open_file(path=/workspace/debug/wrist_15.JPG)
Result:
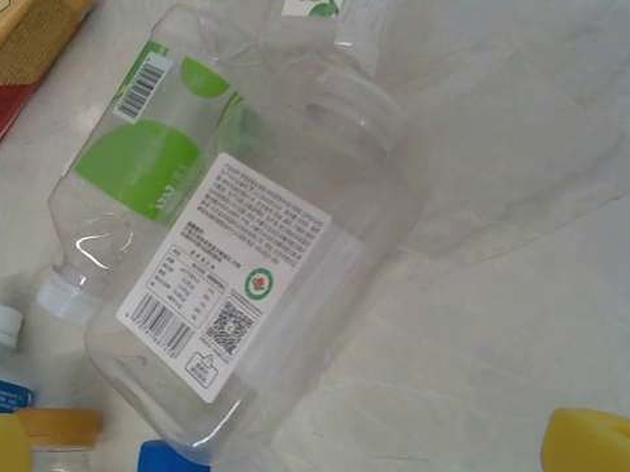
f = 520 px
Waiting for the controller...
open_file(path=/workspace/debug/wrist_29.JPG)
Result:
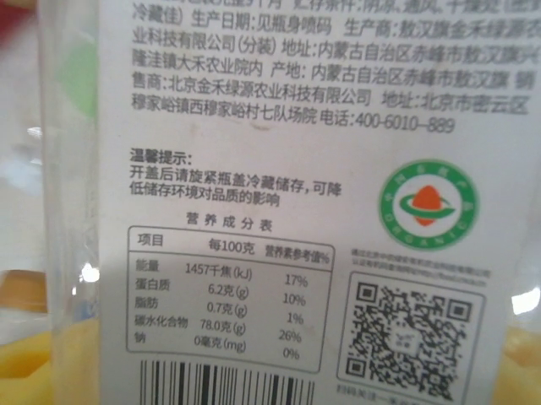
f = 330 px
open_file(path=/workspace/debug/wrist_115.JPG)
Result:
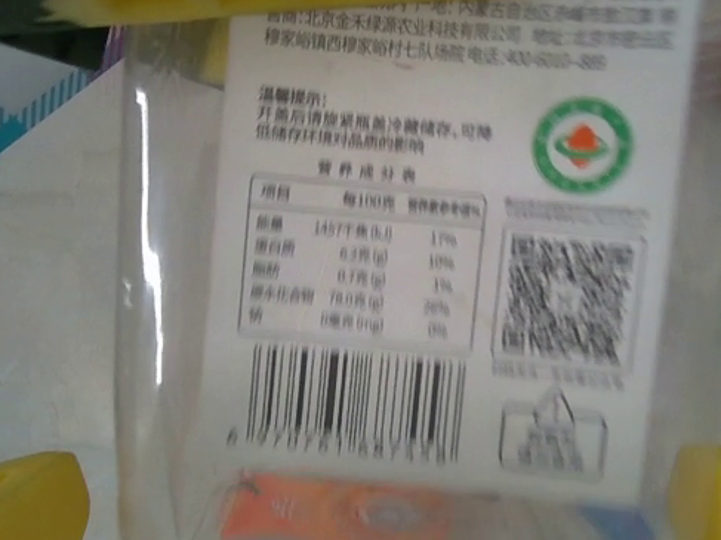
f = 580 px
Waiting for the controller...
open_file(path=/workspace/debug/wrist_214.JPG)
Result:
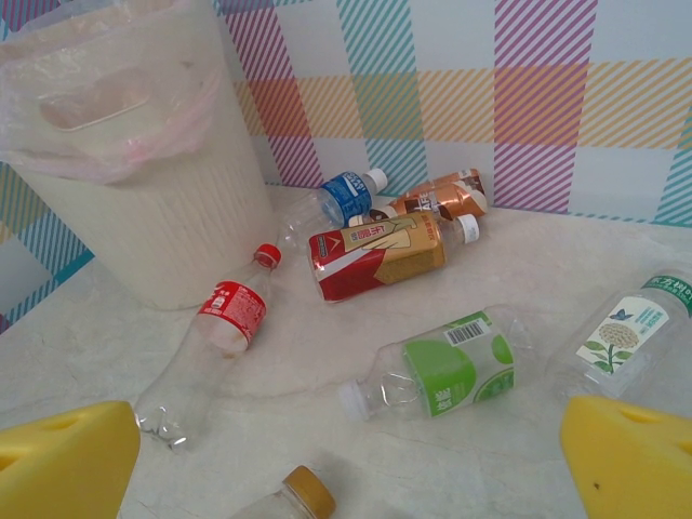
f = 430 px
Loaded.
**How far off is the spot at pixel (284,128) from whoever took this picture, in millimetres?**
642

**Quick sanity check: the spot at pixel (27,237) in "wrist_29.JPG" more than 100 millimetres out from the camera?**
yes

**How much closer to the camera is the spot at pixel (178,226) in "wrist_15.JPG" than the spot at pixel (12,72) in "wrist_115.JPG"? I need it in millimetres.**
377

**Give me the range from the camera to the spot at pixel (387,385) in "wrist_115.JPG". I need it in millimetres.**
78

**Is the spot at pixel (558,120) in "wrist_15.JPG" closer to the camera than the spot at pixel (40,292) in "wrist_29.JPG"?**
no

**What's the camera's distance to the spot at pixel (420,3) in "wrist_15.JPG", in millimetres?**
265

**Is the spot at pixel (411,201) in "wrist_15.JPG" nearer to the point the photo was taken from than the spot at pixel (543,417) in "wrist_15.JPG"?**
no

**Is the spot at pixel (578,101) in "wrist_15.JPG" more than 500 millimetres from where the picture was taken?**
no

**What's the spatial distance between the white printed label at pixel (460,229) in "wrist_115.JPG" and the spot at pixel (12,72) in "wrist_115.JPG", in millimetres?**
666

